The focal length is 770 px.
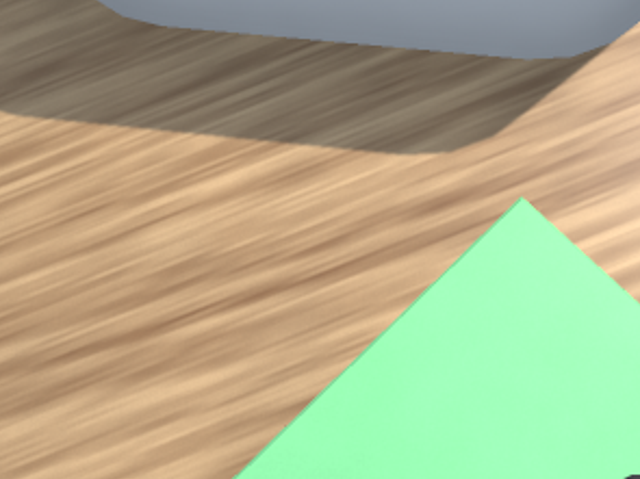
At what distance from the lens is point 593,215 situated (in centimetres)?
25.3

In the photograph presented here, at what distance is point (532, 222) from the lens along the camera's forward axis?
183 millimetres

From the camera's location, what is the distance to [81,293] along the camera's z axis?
266 millimetres

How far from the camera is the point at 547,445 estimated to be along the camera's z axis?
0.549 feet

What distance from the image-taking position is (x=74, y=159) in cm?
28.1

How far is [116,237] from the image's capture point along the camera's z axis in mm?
270
